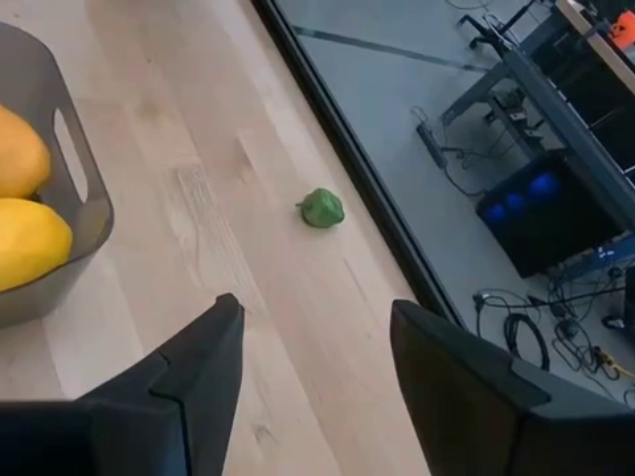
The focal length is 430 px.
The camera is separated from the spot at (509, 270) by 2295 mm.
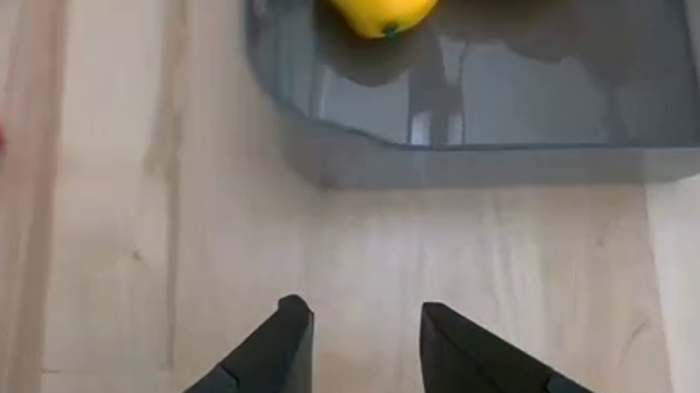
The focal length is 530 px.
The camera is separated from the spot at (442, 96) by 219 mm.
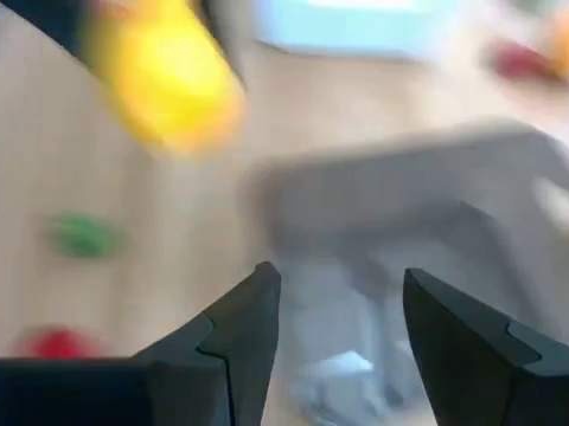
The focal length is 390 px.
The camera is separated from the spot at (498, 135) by 334 mm.
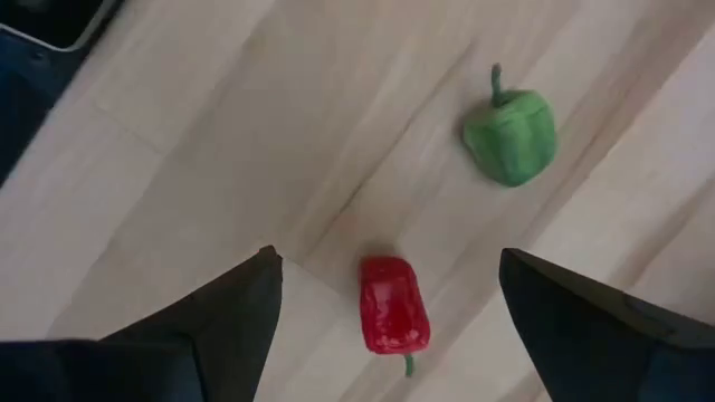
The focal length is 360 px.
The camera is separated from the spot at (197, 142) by 140 mm.
